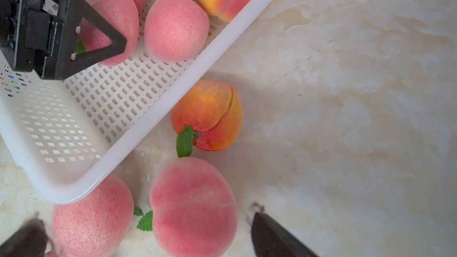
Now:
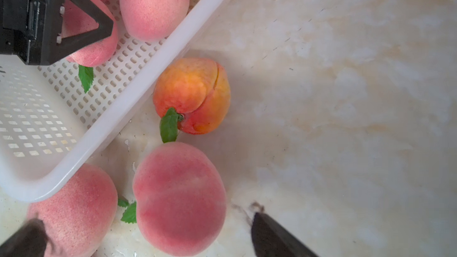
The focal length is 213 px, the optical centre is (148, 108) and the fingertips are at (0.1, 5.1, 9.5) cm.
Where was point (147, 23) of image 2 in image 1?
[168, 47]
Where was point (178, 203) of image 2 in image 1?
[194, 213]
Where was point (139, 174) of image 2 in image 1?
[158, 185]
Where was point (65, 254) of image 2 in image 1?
[86, 255]
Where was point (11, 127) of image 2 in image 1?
[41, 134]
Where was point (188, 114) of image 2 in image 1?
[203, 132]
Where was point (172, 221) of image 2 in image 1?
[188, 230]
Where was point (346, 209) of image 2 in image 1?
[351, 230]
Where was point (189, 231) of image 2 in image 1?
[204, 240]
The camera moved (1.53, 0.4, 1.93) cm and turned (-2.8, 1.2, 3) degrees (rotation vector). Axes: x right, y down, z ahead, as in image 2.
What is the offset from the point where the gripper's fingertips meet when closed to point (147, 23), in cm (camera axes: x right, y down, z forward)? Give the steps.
In image 1: (168, 47)
Lens distortion: small
Corrected for the turn = (168, 47) rotated by (2.8, -1.2, -3) degrees = (160, 35)
Disparity in x = 160 - 147 = 13 px
Pixels from centre = 160 - 148 = 12 px
Depth = (focal length * move right - pixels from centre * move ahead) / disparity = (213 * 1.53 - 12 * 1.93) / 13 = (325.89 - 23.16) / 13 = 302.73 / 13 = 23.3 cm
Right of the camera: about -0.1 cm
Down from the camera: about -8.6 cm
From the fingertips = (right, down, depth) - fingertips = (-0.1, -8.6, 23.3) - (0.1, 5.1, 9.5) = (-0.2, -13.7, 13.8) cm
Between the fingers? no
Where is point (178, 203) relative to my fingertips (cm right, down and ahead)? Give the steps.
In image 1: (194, 213)
Lens distortion: small
Corrected for the turn = (194, 213) rotated by (2.8, -1.2, -3) degrees = (193, 198)
Disparity in x = 193 - 178 = 15 px
Pixels from centre = 193 - 148 = 45 px
Depth = (focal length * move right - pixels from centre * move ahead) / disparity = (213 * 1.53 - 45 * 1.93) / 15 = (325.89 - 86.85) / 15 = 239.04 / 15 = 15.9 cm
Right of the camera: about 2.3 cm
Down from the camera: about 6.6 cm
From the fingertips = (right, down, depth) - fingertips = (2.3, 6.6, 15.9) - (0.1, 5.1, 9.5) = (2.2, 1.5, 6.4) cm
Between the fingers? no
